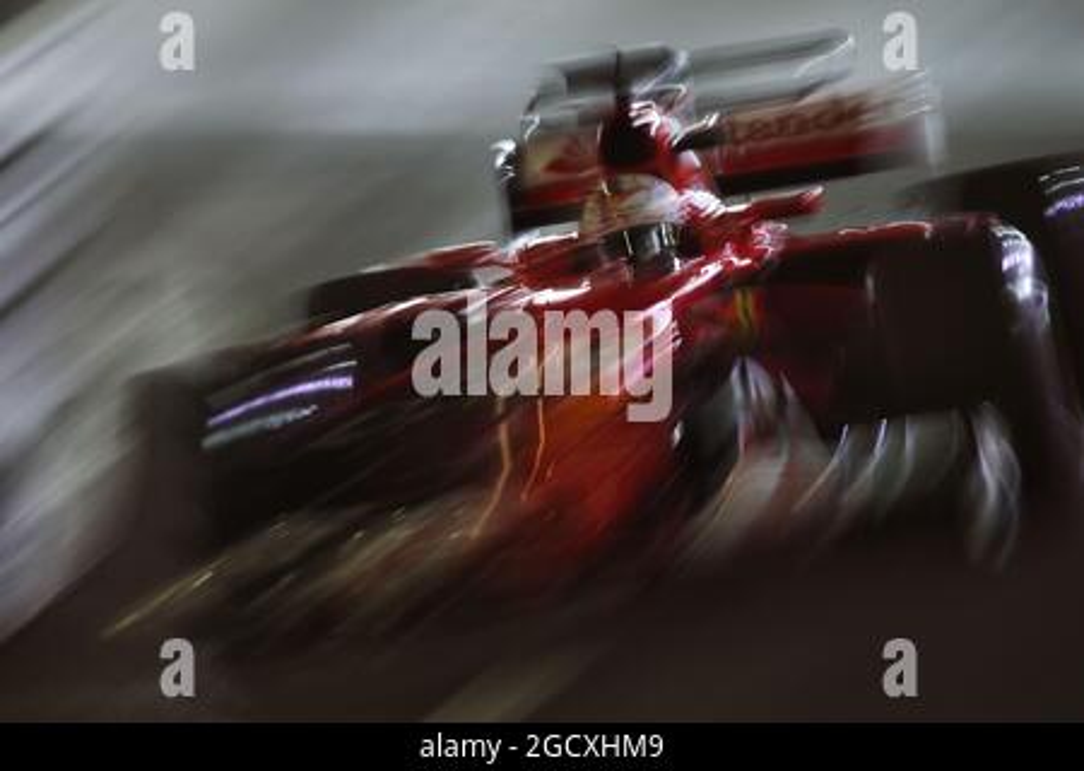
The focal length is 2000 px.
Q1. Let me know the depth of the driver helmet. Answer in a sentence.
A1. It's 4.83 m away.

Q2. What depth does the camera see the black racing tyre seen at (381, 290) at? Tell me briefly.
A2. About 4.82 m.

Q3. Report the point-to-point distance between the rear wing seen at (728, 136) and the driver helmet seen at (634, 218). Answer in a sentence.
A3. It comes to 0.32 m.

